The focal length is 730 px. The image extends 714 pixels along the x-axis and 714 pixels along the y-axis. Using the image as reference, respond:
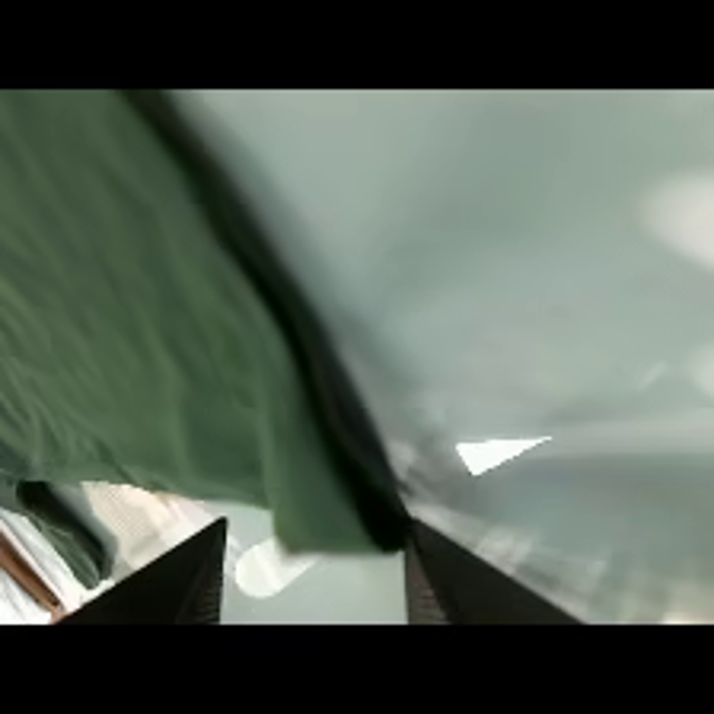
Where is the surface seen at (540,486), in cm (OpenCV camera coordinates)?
(4.6, 1.8, 14.5)

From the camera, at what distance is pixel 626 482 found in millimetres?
129

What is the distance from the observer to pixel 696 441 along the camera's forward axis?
11.4 cm

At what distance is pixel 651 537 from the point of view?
0.435 ft

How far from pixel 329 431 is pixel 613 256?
0.301 ft

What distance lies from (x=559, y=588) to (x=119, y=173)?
0.457 feet

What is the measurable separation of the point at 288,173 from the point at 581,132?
0.059m

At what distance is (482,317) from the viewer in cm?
12.8

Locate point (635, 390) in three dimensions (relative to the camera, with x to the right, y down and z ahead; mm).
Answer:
(51, -1, 115)

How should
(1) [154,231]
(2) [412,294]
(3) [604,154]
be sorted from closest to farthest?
(3) [604,154]
(2) [412,294]
(1) [154,231]

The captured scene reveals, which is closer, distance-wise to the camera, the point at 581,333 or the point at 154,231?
the point at 581,333

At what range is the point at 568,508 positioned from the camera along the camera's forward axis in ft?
0.470

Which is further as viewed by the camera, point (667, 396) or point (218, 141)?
point (218, 141)

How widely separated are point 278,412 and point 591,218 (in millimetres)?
101

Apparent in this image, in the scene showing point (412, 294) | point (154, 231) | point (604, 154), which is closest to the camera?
point (604, 154)

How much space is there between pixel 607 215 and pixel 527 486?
64 millimetres

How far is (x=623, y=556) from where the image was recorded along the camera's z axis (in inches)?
5.55

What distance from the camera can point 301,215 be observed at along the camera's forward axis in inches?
5.66

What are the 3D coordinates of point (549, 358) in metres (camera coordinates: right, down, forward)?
(0.040, -0.006, 0.123)

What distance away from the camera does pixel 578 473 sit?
0.444 feet

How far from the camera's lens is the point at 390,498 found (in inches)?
7.37

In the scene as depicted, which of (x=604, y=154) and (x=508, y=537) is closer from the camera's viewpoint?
(x=604, y=154)

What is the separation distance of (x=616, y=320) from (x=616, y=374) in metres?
0.010
